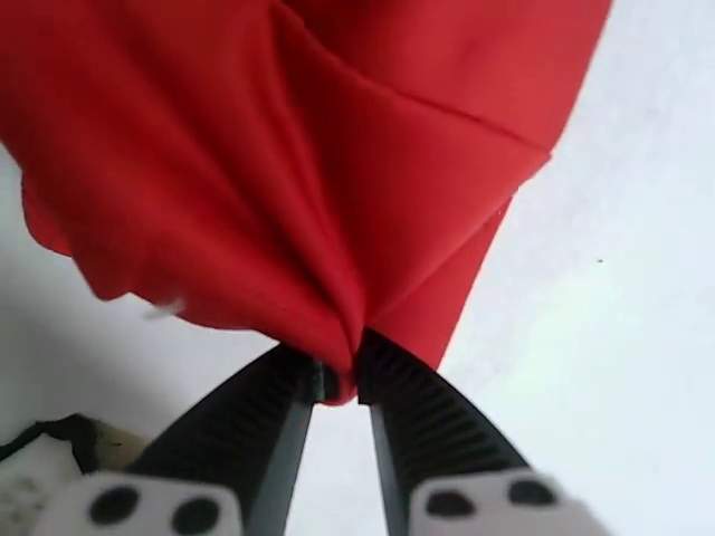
**Question:** In this picture, how far from the camera is the surface at (427, 231)?
a) 2.3 in
b) 4.7 in
c) 1.1 in
d) 0.5 in
**Answer:** b)

**Question:** What depth would a depth sensor at the camera report for the surface at (227, 477)?
a) 1.7 in
b) 0.9 in
c) 5.9 in
d) 3.2 in
**Answer:** d)

**Question:** In terms of distance from the camera, does the surface at (531, 321) exceed the surface at (385, 92)?
a) Yes
b) No
**Answer:** a)

**Question:** Find out if the surface at (382, 313) is farther than 3 in from the camera
a) No
b) Yes
**Answer:** b)

**Question:** Please tell me the depth of the surface at (504, 21) as seen from the camera.
a) 4.2 in
b) 1.9 in
c) 2.8 in
d) 1.3 in
**Answer:** a)

**Question:** Tell me the distance from the viewpoint to the surface at (468, 189).
a) 8.6 in
b) 15.8 in
c) 2.5 in
d) 4.7 in
**Answer:** d)

